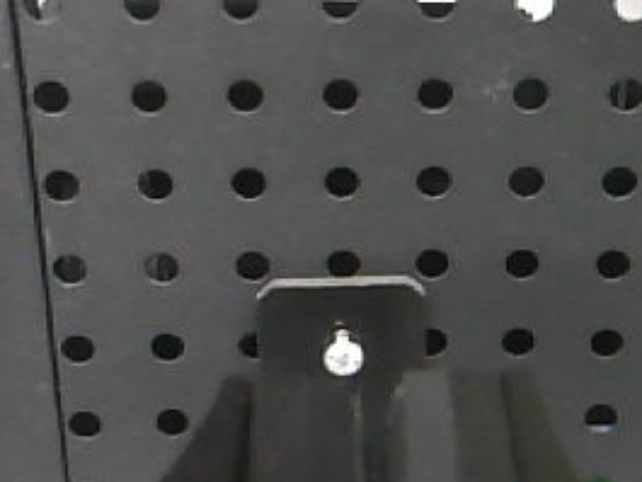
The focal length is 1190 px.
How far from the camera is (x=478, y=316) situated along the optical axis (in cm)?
21.1

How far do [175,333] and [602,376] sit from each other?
0.250ft

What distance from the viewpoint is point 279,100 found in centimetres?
19.4

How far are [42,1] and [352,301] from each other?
72mm

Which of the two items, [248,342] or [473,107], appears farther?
[248,342]

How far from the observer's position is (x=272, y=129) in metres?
0.20

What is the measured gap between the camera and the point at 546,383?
0.22 m

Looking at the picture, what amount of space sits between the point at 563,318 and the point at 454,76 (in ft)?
0.16

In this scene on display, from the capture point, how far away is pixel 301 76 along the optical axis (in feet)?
0.63

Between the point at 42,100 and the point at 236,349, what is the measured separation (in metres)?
0.06

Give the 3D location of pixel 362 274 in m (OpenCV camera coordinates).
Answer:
(0.007, 0.006, 0.208)

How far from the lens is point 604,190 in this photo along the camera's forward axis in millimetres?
204

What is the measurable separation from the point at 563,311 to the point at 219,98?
0.231ft

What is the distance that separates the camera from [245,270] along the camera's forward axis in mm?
212

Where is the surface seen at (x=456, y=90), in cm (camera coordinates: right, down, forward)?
(2.2, -2.4, 19.2)

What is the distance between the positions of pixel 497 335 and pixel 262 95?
0.196 ft

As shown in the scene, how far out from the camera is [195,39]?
0.624ft

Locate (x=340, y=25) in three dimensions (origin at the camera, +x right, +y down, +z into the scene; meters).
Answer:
(0.003, -0.034, 0.188)

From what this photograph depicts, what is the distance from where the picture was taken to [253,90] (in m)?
0.20

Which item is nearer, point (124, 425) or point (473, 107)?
point (473, 107)
